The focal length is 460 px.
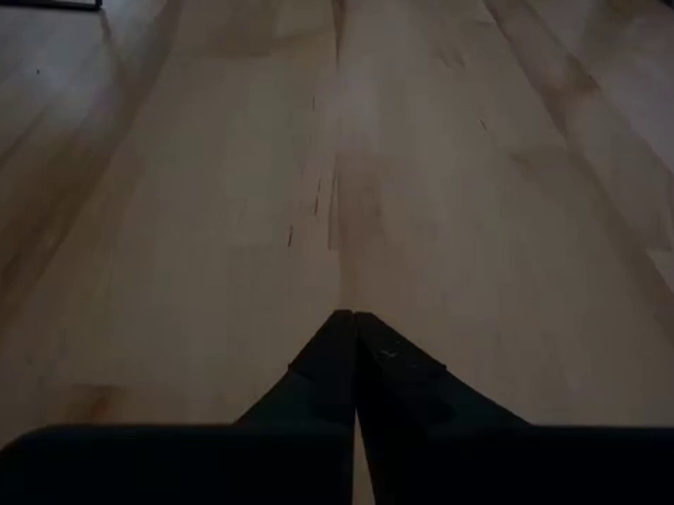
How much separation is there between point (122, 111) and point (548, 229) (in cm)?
23.1

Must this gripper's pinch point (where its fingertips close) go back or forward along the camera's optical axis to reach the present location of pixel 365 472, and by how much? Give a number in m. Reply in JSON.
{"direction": "forward", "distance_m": 0.023}

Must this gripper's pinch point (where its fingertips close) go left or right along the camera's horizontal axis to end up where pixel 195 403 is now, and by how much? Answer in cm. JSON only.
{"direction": "left", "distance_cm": 5.0}

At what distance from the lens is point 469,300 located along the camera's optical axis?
0.591 feet

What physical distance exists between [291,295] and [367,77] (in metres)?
0.187

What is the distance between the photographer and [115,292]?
6.55 inches

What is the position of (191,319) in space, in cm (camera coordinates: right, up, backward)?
(-5.2, -2.4, -16.2)

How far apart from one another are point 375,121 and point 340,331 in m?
0.197

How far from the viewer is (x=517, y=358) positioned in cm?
16.4

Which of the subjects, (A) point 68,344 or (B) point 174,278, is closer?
(A) point 68,344

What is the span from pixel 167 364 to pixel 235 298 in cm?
3.4

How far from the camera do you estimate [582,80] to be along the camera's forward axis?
0.331m

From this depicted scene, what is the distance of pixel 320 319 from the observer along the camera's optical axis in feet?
0.549

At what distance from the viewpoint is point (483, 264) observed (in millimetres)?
195

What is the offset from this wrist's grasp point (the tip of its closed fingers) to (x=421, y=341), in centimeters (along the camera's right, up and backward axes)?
(2.5, -1.2, -5.6)

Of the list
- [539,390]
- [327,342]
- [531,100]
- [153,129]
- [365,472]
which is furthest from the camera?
[531,100]

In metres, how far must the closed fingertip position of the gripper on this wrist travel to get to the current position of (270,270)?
0.079

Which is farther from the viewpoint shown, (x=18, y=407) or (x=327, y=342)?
(x=18, y=407)

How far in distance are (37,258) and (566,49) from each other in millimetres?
394

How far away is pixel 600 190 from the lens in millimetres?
240

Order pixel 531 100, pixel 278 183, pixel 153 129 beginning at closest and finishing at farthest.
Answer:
1. pixel 278 183
2. pixel 153 129
3. pixel 531 100

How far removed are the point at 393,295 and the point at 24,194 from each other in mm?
168

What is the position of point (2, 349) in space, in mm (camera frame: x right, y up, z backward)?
(-112, -33, -146)

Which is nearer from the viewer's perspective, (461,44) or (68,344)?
(68,344)

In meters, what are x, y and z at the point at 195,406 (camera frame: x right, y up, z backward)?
(-0.044, -0.048, -0.140)

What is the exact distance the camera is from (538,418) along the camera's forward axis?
14.9cm

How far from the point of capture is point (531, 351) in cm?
16.7
